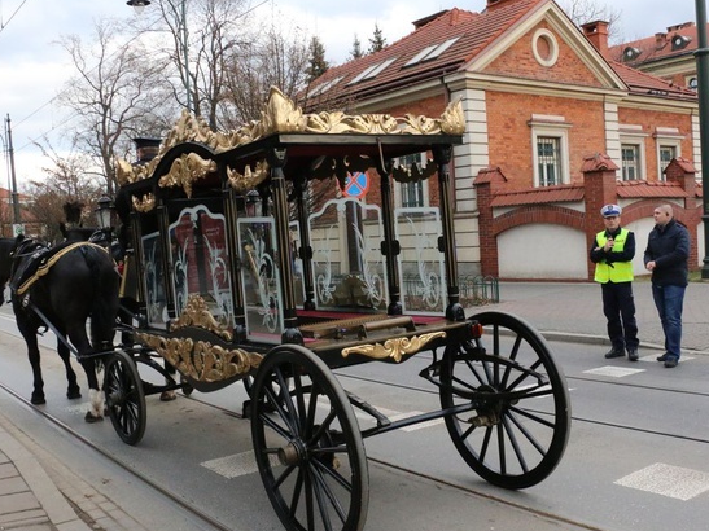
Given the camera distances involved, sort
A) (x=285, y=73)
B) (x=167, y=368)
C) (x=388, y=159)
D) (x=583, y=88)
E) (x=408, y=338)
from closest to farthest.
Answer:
(x=408, y=338) < (x=388, y=159) < (x=167, y=368) < (x=285, y=73) < (x=583, y=88)

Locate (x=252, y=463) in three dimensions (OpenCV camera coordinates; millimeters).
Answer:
(-781, 1511, 5967)

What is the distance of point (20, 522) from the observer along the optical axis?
15.3 ft

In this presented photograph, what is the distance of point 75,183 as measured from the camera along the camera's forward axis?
3142 cm

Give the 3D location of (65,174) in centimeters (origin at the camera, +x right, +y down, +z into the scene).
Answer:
(-1175, -372, 3229)

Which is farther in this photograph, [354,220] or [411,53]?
[411,53]

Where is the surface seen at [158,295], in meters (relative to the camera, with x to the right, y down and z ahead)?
(-1.73, 0.27, 6.97)

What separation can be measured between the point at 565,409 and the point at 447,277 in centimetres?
135

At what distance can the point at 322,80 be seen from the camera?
23.7 meters

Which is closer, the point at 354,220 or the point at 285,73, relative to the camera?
the point at 354,220

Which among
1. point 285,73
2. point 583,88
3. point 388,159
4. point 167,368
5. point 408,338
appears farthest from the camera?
point 583,88

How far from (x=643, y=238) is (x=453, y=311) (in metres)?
14.6

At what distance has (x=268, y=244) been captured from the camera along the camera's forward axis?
5.51 metres

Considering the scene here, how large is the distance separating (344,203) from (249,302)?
1073 mm

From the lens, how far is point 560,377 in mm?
4469

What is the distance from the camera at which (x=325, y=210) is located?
21.0ft

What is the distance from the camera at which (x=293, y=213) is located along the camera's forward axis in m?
7.45

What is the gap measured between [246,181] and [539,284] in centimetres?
1499

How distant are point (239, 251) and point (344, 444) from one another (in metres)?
1.87

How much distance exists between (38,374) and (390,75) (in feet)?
57.8

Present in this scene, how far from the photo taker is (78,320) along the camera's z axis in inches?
295

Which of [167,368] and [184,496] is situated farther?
[167,368]

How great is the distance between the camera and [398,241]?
5958 millimetres
